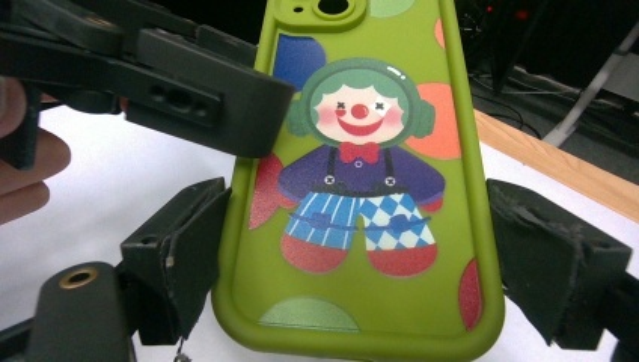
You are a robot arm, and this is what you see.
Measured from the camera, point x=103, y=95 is 8.4 centimetres away.
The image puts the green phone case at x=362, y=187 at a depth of 9.8 centimetres.
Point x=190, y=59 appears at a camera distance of 8.2 centimetres.
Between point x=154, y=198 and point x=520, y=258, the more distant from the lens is point x=154, y=198.
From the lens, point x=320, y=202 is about 9.7 centimetres away.
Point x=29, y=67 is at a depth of 6.8 centimetres.
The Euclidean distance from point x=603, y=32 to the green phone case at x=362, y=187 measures 213.7 centimetres.
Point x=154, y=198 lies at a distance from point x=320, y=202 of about 23.3 centimetres.
